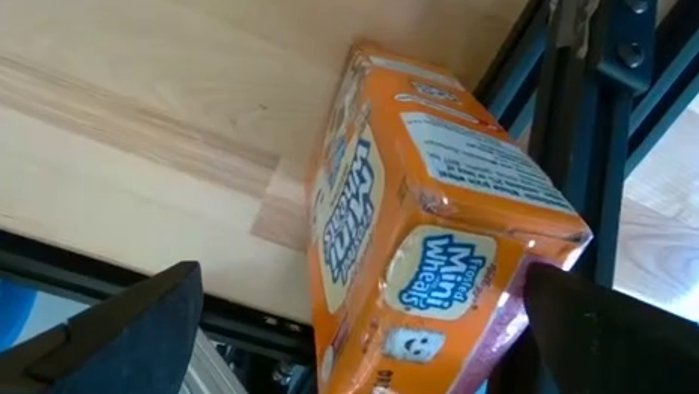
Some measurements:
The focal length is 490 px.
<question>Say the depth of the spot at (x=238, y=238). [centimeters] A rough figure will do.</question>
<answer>25 cm</answer>
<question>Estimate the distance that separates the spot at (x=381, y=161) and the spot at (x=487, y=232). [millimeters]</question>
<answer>35 mm</answer>
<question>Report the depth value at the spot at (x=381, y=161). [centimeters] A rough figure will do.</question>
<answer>13 cm</answer>
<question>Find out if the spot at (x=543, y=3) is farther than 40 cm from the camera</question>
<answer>Nope</answer>
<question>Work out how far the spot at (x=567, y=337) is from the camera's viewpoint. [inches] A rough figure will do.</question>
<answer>4 in</answer>
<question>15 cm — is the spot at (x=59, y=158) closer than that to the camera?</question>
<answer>Nope</answer>
